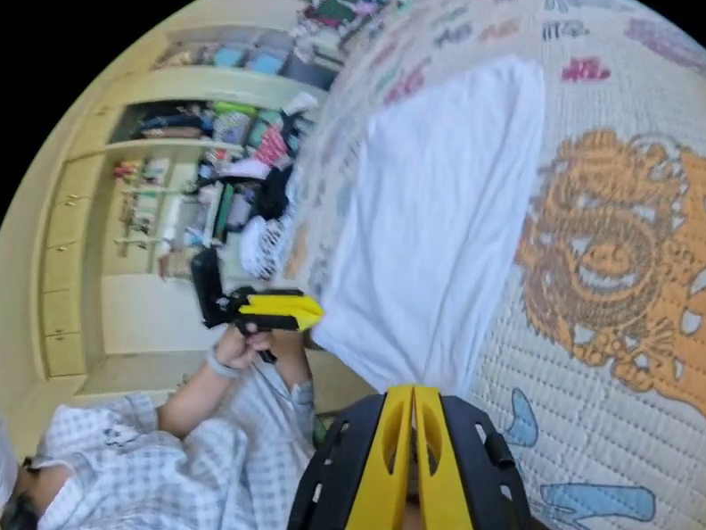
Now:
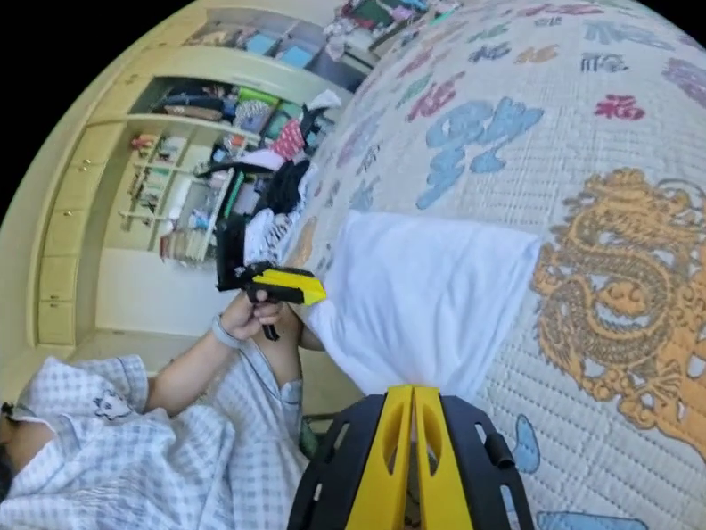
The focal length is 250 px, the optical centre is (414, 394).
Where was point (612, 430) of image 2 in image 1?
[608, 395]
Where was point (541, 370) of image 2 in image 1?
[531, 342]
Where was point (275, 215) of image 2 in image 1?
[267, 222]
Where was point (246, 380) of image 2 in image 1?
[256, 388]
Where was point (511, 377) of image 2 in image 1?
[503, 352]
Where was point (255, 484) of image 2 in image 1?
[273, 486]
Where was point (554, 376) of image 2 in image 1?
[544, 346]
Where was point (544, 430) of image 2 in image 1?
[539, 402]
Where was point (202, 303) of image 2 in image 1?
hidden
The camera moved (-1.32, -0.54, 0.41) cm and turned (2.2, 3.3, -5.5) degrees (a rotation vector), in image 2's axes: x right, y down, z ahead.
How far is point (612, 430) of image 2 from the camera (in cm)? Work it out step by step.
Match in image 1: (608, 395)
Lens distortion: too large to triangulate
Depth ≈ 11.7 cm
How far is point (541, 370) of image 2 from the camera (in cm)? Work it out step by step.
Match in image 1: (531, 342)
Lens distortion: too large to triangulate
Depth ≈ 14.9 cm
